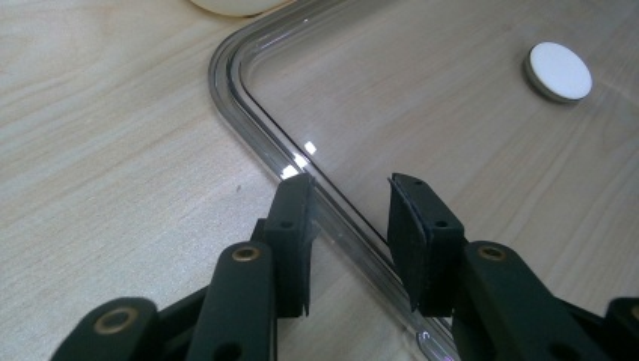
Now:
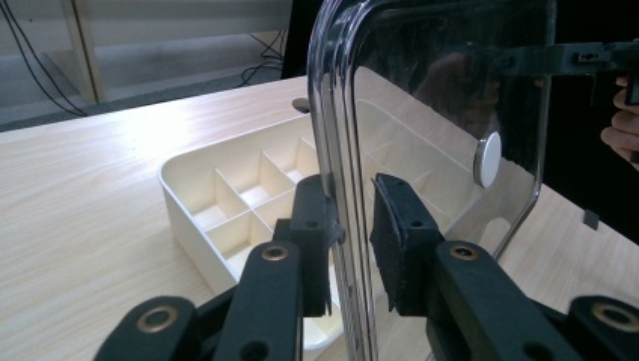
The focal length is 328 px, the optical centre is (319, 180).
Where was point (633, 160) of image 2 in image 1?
out of view
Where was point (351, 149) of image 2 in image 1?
moved
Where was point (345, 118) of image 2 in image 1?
moved
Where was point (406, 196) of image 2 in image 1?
on the gripper
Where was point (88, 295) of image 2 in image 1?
out of view
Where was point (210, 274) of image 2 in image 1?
out of view
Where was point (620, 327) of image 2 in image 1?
on the gripper
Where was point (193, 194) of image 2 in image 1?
out of view
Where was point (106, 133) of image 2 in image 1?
out of view
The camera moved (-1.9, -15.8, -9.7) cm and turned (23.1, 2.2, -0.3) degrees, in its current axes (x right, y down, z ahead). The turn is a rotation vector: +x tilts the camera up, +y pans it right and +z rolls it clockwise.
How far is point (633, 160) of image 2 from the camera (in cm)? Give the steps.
Match in image 1: out of view, so can't triangulate
Depth ≈ 29.5 cm
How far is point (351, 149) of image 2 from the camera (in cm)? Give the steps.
Match in image 1: it moved, so can't triangulate
Depth ≈ 8.4 cm
